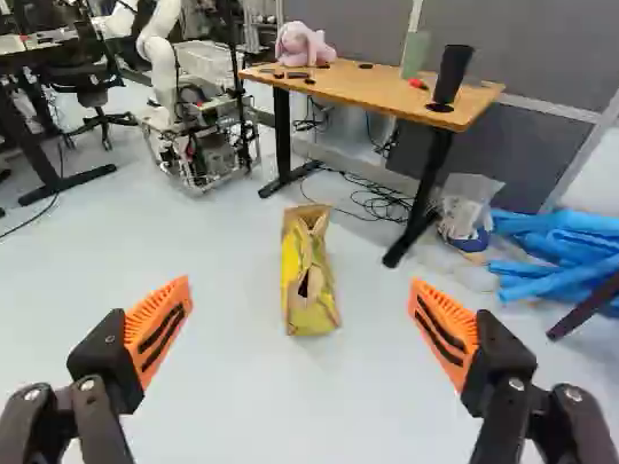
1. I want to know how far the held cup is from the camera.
I can't spot any held cup.
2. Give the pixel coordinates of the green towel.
I can't see the green towel here.
3. distance camera the wooden table seen at column 375, row 86
around 1100 mm
4. Depth to the spot at column 465, row 425, please.
around 852 mm
5. Locate the yellow-and-brown bag with one point.
column 312, row 286
